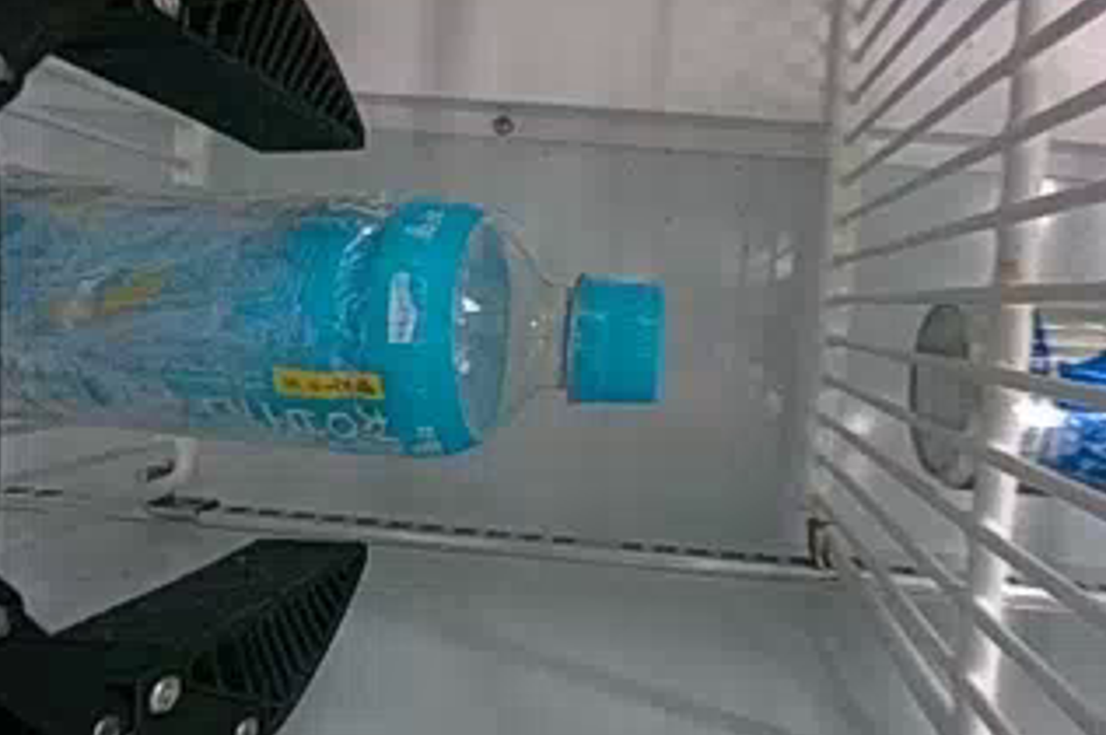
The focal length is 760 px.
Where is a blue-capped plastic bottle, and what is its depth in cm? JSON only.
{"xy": [341, 323], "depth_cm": 16.2}
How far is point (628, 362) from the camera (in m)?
0.184
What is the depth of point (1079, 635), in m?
0.279
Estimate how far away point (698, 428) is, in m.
0.345
